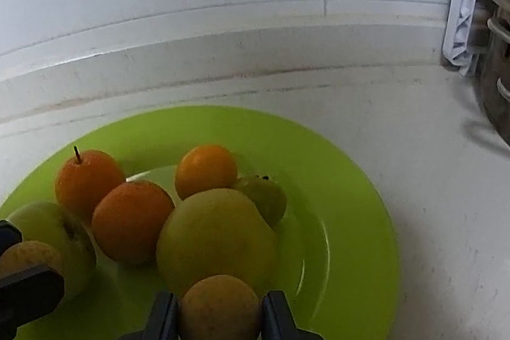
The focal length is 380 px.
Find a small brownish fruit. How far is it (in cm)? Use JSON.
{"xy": [218, 310], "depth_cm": 10.8}
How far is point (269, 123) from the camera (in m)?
0.232
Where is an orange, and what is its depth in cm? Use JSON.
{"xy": [208, 167], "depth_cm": 19.0}
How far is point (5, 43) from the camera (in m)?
0.279
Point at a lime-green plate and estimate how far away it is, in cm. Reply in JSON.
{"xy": [337, 250], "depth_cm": 16.9}
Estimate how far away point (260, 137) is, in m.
0.228
